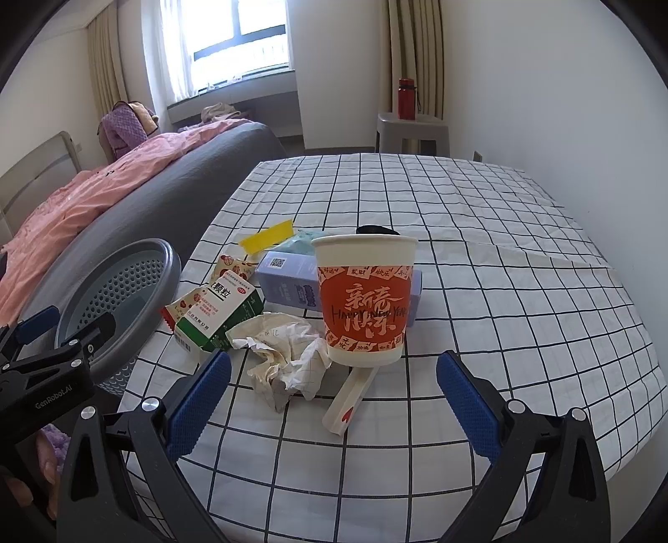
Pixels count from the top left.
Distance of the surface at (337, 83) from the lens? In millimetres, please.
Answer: 1479
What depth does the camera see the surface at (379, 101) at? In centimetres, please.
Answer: 147.4
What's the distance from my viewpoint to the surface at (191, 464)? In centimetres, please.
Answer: 13.8
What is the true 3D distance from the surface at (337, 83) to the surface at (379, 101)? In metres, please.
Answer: 0.353
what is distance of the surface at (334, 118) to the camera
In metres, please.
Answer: 1.702
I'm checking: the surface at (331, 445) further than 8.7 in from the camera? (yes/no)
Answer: No.
